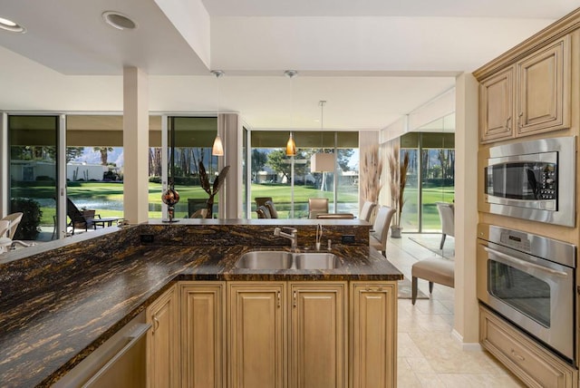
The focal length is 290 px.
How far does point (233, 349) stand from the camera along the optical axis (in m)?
1.70

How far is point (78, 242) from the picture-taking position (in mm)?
1766

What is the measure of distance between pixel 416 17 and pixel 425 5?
143mm

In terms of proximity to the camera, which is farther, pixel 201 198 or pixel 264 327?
pixel 201 198

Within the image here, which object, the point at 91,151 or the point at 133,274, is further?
the point at 91,151

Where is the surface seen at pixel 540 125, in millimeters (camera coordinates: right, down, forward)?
(1539, -420, 1783)

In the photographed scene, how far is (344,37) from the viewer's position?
240 cm

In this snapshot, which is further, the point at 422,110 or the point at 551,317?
the point at 422,110

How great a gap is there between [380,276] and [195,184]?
512 centimetres

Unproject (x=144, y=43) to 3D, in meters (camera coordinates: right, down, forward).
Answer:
(-1.01, -1.04, 2.01)

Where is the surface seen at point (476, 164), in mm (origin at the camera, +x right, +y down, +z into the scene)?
(1534, -243, 2393)

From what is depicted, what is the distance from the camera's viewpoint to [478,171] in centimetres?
237

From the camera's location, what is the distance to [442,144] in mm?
4805

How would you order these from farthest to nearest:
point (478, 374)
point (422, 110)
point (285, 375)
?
point (422, 110), point (478, 374), point (285, 375)

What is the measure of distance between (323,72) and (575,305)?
7.41ft

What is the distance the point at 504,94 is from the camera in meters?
2.08

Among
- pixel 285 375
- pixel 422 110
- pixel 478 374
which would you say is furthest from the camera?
pixel 422 110

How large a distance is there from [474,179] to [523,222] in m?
0.56

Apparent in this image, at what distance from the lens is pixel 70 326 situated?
3.63 ft

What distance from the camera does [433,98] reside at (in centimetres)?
473

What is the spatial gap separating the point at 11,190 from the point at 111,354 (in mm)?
6881

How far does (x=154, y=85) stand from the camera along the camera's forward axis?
13.8 feet

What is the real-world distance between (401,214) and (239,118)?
13.8ft
